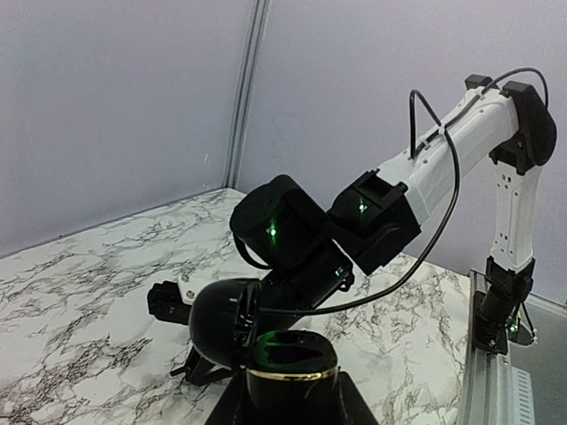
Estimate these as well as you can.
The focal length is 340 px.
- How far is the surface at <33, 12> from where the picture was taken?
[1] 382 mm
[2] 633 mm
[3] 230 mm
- 1
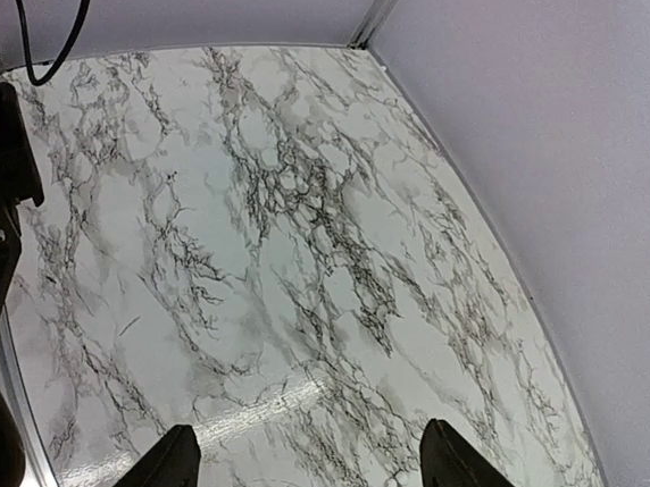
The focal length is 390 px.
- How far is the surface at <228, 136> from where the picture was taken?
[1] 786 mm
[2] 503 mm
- 2
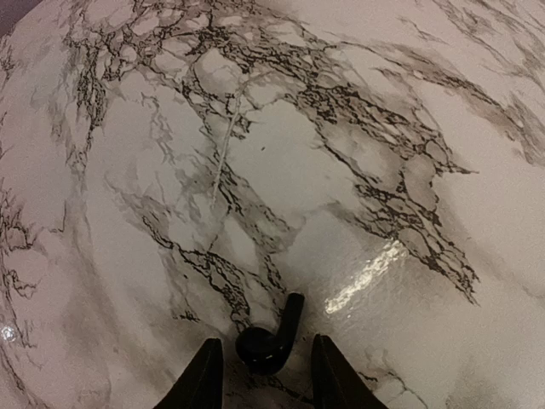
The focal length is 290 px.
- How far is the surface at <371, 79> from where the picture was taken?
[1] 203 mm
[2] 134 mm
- 2
